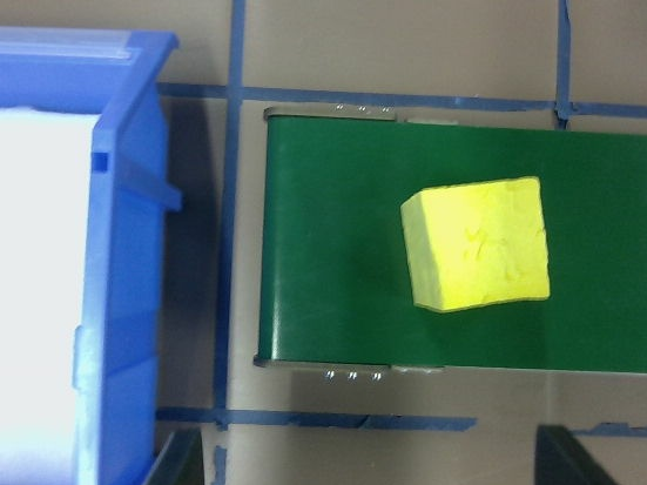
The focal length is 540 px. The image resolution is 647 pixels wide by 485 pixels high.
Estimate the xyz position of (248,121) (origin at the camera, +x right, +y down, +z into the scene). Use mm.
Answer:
(-55, -89, 400)

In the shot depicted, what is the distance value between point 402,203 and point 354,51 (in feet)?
0.470

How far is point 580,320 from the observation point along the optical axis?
0.327 m

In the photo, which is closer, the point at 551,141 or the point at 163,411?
the point at 551,141

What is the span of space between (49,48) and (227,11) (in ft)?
0.446

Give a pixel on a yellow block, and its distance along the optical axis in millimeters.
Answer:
[479,246], 282 millimeters

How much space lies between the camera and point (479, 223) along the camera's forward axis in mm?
283

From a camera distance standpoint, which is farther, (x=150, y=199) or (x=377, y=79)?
(x=377, y=79)

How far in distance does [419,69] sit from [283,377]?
248 millimetres

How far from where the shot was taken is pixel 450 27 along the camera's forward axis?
1.335 feet

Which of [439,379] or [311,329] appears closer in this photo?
[311,329]

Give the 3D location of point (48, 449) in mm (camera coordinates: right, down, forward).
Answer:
(-177, 133, 348)

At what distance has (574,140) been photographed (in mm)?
332

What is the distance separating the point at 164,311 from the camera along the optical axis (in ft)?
1.284

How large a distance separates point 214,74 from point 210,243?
125 mm

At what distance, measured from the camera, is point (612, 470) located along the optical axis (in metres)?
0.390

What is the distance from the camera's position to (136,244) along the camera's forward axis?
31.8 centimetres

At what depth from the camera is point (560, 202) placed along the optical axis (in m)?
0.331
